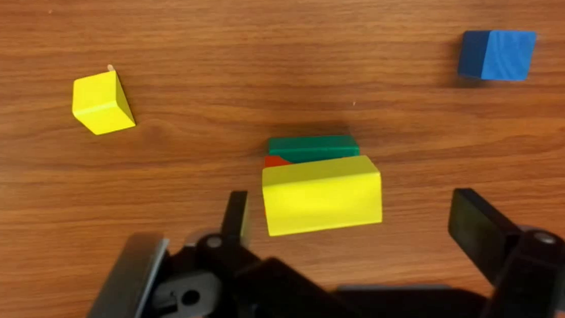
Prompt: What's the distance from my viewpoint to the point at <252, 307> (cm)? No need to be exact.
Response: 9 cm or so.

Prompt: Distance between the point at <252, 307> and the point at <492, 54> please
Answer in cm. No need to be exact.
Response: It's about 21 cm.

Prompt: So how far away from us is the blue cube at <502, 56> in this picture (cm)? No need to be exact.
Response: About 23 cm.

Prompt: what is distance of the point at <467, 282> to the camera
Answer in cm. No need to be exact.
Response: 32 cm, roughly.

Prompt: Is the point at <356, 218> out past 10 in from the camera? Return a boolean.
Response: false

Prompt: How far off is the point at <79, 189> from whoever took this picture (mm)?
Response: Estimated at 280 mm.

